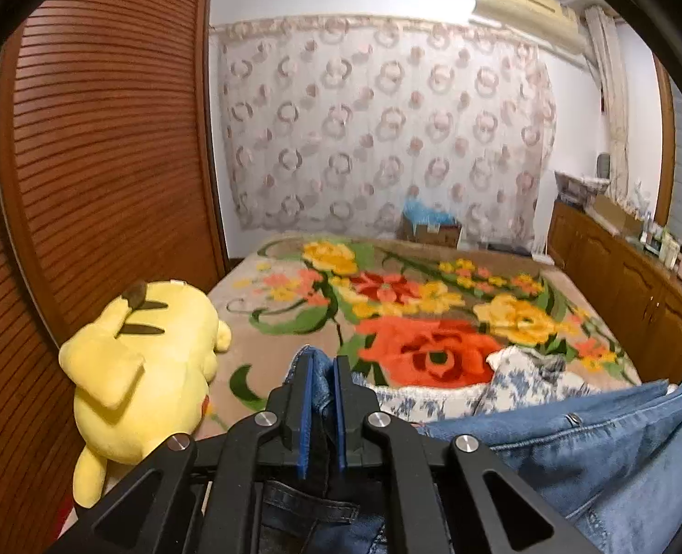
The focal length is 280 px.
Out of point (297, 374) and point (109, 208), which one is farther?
point (109, 208)

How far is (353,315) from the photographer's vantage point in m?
0.74

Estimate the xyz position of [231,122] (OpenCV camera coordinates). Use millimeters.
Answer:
(-683, -1014, 1553)

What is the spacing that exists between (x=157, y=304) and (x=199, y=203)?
48.8 centimetres

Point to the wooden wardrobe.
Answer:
(77,193)

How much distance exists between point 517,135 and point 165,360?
2.04 m

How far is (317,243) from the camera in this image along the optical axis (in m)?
1.13

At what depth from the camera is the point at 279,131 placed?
5.173 ft

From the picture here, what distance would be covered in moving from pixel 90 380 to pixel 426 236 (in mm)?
1581

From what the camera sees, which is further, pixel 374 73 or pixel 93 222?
pixel 374 73

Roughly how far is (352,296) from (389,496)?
772 millimetres

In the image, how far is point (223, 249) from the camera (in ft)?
3.27

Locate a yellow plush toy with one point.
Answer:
(146, 359)

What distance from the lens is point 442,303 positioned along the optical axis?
81.7 centimetres

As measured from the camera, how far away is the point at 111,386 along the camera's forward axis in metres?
0.24

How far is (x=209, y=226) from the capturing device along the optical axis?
90.1 centimetres

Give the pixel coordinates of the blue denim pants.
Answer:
[597,456]

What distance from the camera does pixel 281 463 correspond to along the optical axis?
0.06 meters

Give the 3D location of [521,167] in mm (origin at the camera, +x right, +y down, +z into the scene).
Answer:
(1182, -729, 1500)

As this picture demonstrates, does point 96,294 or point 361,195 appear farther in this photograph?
point 361,195

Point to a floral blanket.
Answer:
[413, 308]
